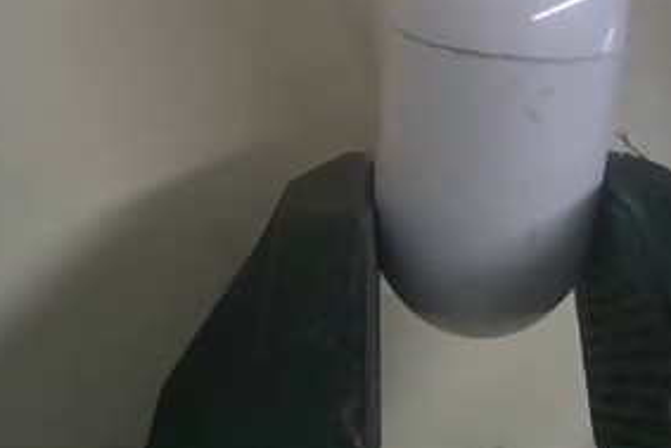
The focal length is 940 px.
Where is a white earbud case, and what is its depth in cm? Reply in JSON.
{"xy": [499, 91], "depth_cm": 7.6}
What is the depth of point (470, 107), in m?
0.08
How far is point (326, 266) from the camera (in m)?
0.07
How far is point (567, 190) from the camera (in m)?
0.08
